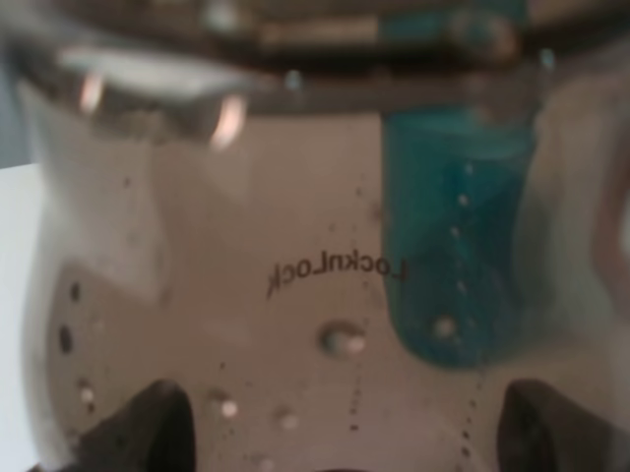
Q: What's the distance from my viewpoint to the spot at (23, 413)?
A: The depth is 9.3 inches.
Q: What is the Euclidean distance between the spot at (20, 402) and the spot at (30, 429)?
A: Best guess: 0.5 inches.
Q: distance from camera to the spot at (20, 402)?
A: Roughly 9.4 inches from the viewpoint.
Q: Please tell me the depth of the spot at (30, 429) as seen from the camera.
A: It's roughly 9.1 inches from the lens.
Q: How far are the spot at (23, 413) and the spot at (16, 370) from each other?
A: It comes to 0.8 inches.
